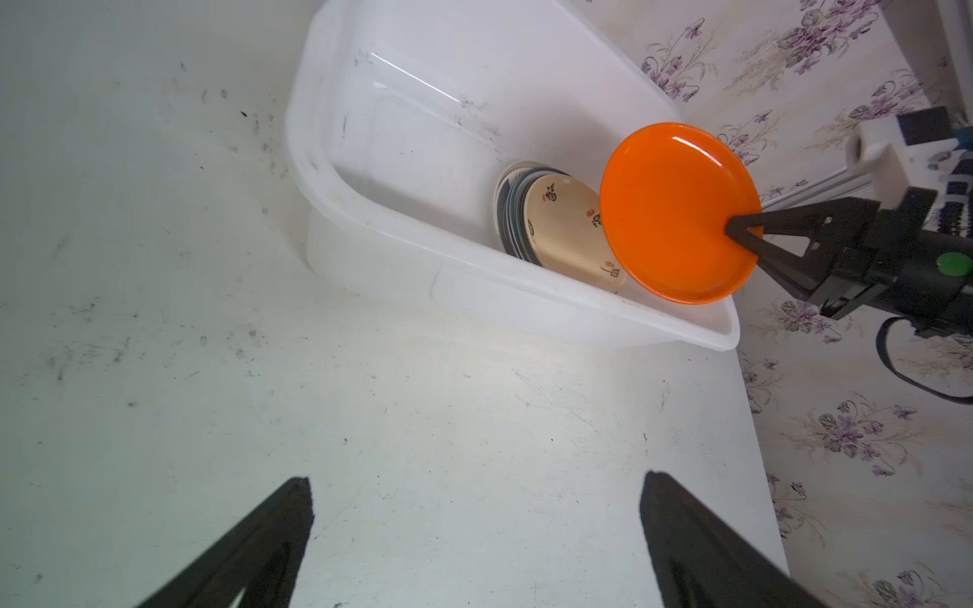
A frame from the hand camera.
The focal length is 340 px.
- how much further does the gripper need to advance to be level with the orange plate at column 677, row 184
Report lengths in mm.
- approx. 267mm
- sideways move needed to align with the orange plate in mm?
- 183mm to the right
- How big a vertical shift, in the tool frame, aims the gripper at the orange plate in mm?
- 34mm up
